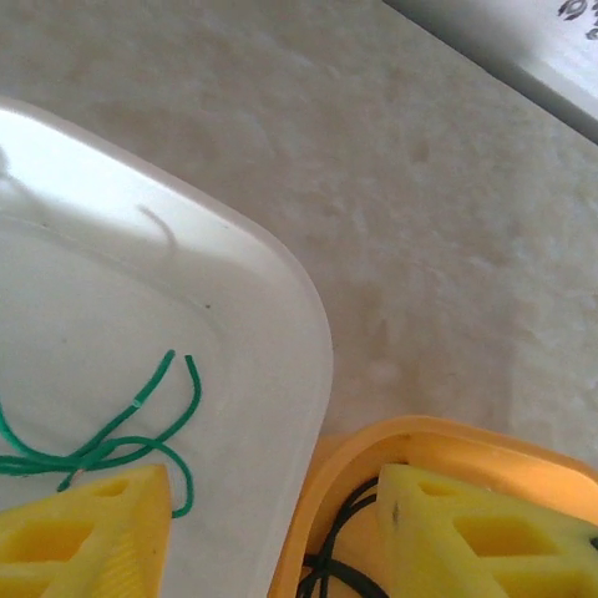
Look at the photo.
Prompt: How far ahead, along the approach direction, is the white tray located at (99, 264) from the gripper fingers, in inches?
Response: About 4.7 in along the axis.

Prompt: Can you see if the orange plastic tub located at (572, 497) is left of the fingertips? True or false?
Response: false

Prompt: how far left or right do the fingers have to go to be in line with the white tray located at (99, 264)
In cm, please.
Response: Best guess: 7.1 cm left.

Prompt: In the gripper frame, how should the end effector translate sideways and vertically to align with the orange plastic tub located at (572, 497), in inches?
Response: It's 5.1 in right and 3.7 in down in the gripper's frame.

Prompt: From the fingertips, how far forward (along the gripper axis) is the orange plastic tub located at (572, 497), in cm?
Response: About 8.3 cm.

